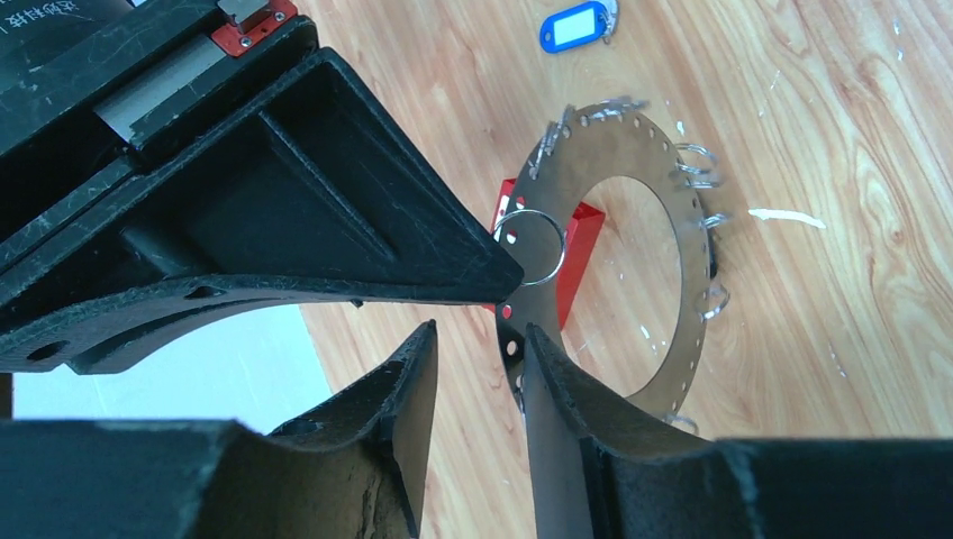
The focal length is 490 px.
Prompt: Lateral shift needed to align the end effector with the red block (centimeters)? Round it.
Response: 6 to the right

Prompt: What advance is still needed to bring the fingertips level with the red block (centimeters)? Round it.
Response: 13

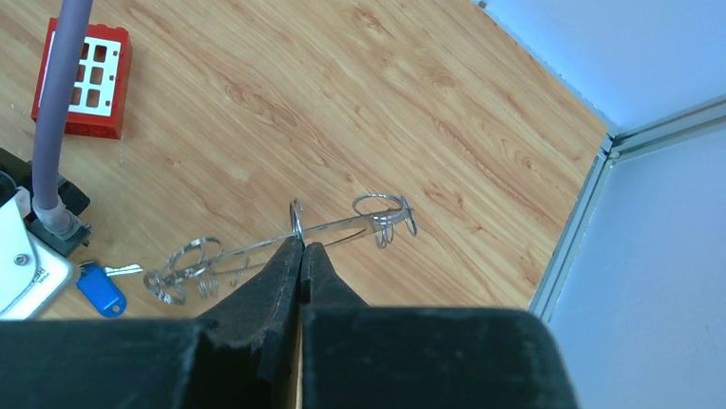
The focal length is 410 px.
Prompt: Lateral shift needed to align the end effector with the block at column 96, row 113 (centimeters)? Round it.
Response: 19 to the left

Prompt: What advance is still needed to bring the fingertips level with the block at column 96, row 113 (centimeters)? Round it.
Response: 19

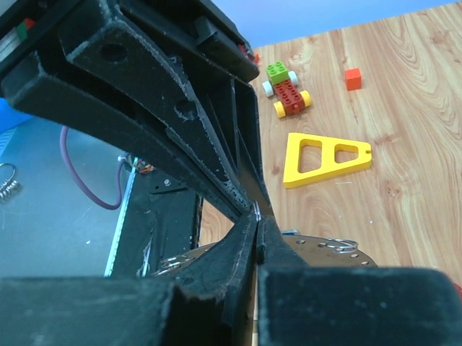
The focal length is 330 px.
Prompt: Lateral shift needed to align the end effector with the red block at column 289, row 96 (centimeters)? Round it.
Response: 4 to the right

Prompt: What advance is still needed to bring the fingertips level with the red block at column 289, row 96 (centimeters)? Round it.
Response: 38

